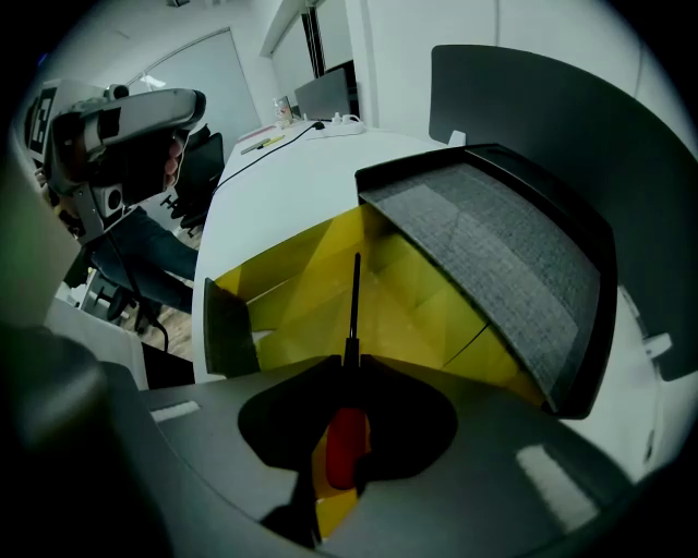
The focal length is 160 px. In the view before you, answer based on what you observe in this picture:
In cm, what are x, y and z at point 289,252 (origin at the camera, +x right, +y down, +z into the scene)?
(-5.5, -2.1, 14.2)

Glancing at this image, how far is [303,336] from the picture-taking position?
133 mm

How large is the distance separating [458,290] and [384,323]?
7.4 cm

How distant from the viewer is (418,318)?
0.127 metres

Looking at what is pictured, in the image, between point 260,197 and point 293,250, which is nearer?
point 293,250

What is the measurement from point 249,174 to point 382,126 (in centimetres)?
57.2

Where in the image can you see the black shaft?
[354,299]

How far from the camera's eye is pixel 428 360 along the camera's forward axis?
0.109 meters

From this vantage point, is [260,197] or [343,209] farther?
[260,197]

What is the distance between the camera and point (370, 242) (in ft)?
0.578

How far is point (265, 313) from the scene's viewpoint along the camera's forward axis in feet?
0.489

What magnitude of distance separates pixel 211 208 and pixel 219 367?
41.4cm

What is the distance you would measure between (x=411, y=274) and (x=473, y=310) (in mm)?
64

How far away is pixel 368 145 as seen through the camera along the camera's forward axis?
1.228ft

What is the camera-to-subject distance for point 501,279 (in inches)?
2.90

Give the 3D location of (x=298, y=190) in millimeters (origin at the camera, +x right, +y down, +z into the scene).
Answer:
(-95, -156, 273)

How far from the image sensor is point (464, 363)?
10.1 cm

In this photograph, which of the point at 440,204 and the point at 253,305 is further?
the point at 253,305
